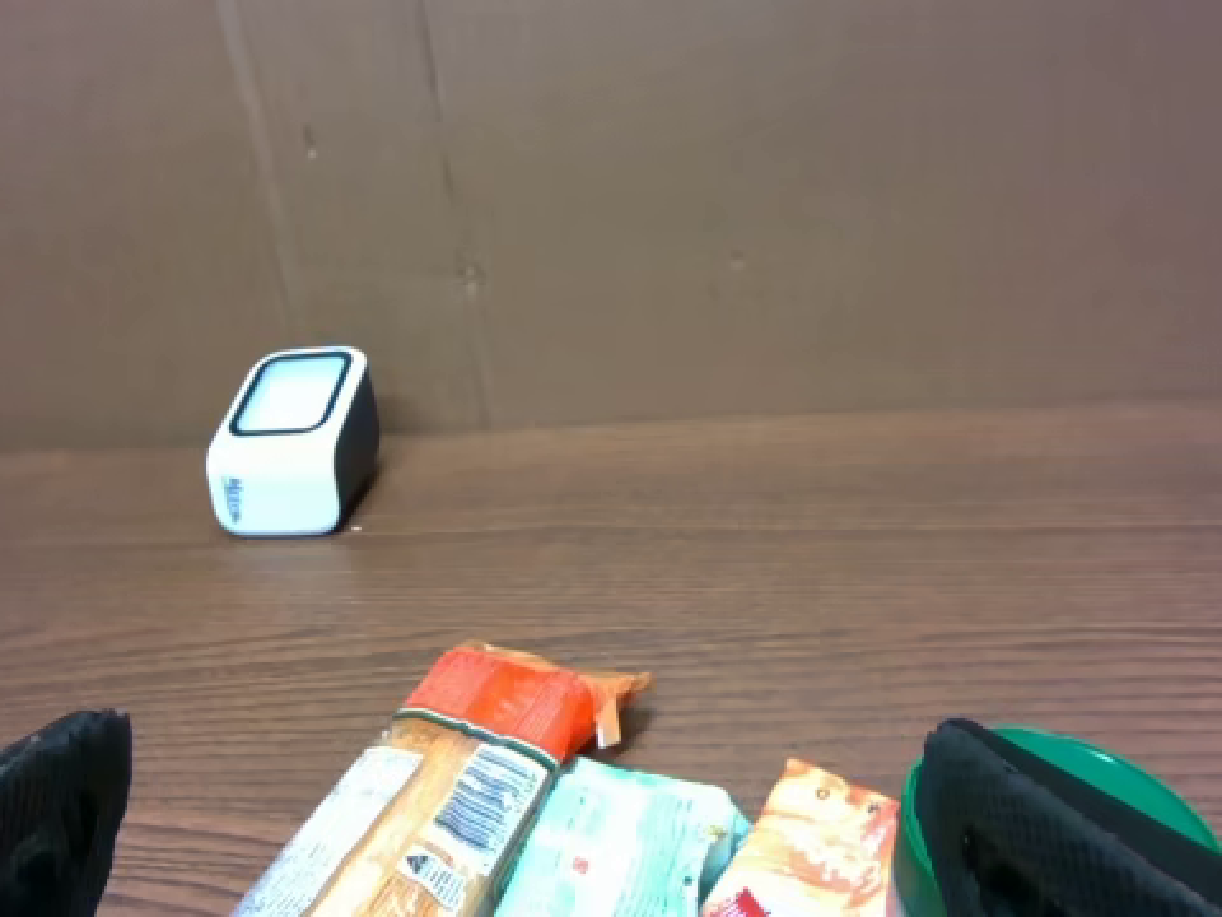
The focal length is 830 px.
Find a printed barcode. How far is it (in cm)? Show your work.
Location: (497, 785)
Endpoints: (465, 843), (515, 755)
Size in the image = sqrt((515 - 465)^2 + (843 - 755)^2) = 101 px
Actual size: about 3.6 cm
Depth = focal length * actual size / size in the image = 830 * 3.6 / 101 = 29.6 cm
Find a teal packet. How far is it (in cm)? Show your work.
Location: (640, 831)
Endpoints: (528, 838), (744, 838)
Size in the image = 744 - 528 = 216 px
Actual size: about 7.1 cm
Depth = focal length * actual size / size in the image = 830 * 7.1 / 216 = 27.3 cm
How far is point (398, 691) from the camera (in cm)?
38.9
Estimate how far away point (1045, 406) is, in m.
0.567
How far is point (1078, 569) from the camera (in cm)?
40.3
